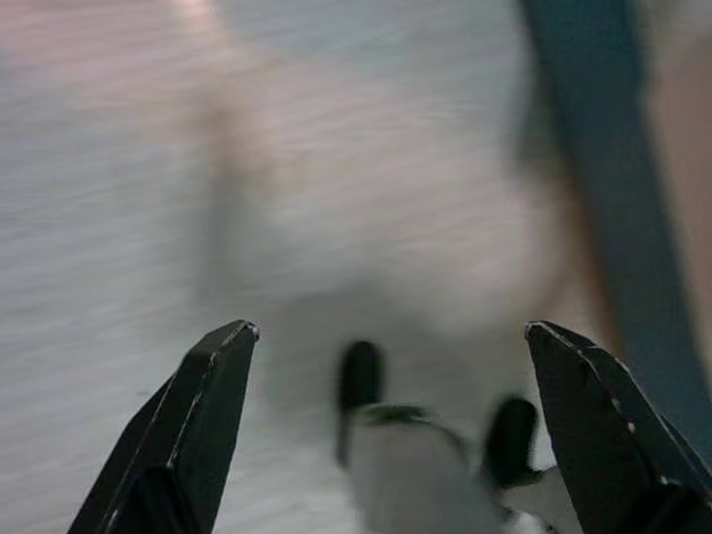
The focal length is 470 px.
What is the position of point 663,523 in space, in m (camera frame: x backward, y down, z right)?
(-0.066, 0.037, 0.044)

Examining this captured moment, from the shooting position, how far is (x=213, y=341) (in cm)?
9.6

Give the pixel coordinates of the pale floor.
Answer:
(161,161)

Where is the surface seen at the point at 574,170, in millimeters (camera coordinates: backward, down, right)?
(-699, -147, 332)

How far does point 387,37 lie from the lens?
2.384 ft

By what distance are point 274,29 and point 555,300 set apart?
0.611 metres

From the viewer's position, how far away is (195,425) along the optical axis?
74mm

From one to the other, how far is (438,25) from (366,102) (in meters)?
0.182

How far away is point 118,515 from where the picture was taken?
61 mm

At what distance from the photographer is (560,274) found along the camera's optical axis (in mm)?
743

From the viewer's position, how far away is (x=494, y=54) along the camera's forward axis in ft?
2.471

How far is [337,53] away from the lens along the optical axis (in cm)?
71.3

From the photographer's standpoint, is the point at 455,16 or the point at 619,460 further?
the point at 455,16

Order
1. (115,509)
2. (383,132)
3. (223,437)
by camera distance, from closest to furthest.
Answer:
1. (115,509)
2. (223,437)
3. (383,132)

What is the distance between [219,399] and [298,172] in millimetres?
608

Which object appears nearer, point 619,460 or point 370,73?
point 619,460

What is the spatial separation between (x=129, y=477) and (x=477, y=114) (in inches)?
30.10

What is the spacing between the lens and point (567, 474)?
0.094m
